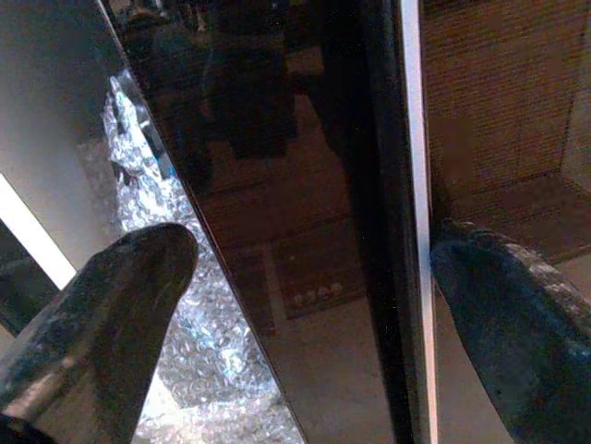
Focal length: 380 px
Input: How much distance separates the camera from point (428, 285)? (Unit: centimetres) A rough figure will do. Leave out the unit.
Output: 10
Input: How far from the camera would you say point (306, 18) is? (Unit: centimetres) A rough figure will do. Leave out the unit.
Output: 8
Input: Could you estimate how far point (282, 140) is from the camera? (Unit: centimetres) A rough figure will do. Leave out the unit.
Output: 9
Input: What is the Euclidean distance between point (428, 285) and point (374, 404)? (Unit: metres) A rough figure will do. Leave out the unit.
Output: 0.07
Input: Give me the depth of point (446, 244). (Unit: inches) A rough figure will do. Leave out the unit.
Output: 3
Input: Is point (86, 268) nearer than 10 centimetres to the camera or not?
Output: Yes.
